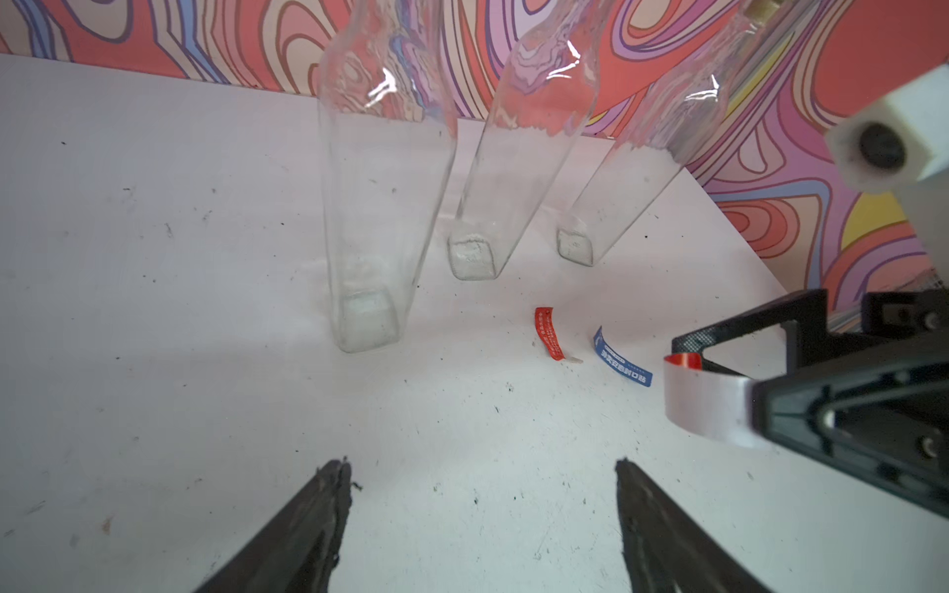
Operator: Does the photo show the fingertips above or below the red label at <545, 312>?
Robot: below
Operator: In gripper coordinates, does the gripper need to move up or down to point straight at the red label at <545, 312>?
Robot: down
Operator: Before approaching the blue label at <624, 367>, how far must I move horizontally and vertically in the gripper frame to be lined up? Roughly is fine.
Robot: 16 centimeters right and 14 centimeters down
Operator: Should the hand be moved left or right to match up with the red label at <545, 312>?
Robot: right
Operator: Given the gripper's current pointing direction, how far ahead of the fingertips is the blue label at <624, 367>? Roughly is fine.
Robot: 22 centimeters
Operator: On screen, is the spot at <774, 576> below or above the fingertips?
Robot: below
